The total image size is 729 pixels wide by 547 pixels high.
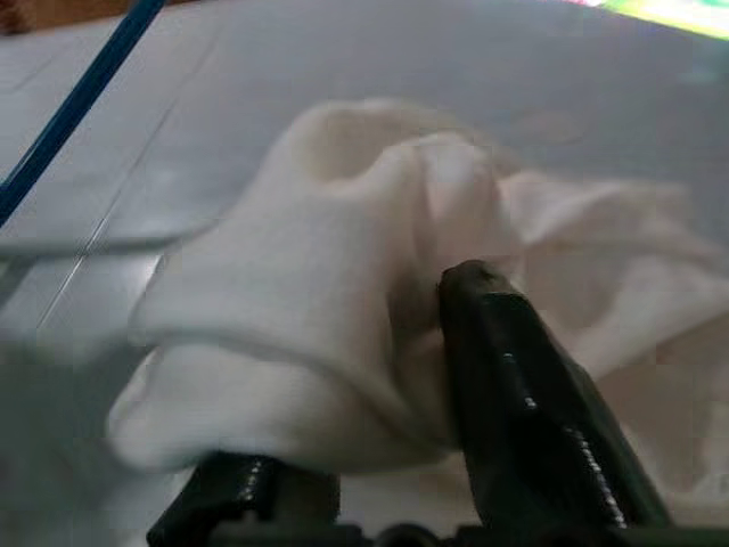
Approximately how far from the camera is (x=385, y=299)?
7.1 centimetres

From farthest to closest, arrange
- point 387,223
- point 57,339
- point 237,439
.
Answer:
point 57,339
point 387,223
point 237,439

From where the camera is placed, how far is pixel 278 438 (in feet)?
0.185

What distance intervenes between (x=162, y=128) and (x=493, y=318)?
31.4cm

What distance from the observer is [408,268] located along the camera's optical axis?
8.1 centimetres

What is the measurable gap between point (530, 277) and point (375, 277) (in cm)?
5.9

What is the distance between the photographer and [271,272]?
0.066 metres

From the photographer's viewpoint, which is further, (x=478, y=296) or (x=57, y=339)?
(x=57, y=339)

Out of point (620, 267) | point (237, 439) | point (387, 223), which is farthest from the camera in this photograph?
point (620, 267)

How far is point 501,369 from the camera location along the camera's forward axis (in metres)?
0.062

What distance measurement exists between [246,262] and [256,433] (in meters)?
0.025

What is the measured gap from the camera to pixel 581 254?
119mm

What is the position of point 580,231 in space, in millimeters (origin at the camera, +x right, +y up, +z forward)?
(56, 9, 119)

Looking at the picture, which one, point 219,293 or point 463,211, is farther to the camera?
point 463,211

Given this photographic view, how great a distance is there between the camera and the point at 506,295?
0.072 metres

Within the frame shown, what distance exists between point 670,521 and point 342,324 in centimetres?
5.2

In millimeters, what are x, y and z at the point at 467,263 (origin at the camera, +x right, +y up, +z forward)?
(19, 1, 86)

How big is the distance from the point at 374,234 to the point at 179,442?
0.133ft

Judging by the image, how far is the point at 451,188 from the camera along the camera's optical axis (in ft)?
0.349

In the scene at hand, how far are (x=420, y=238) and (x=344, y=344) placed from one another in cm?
3.7

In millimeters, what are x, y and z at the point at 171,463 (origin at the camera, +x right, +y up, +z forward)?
(-25, -25, 60)

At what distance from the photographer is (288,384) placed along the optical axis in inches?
2.32

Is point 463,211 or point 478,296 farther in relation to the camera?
point 463,211
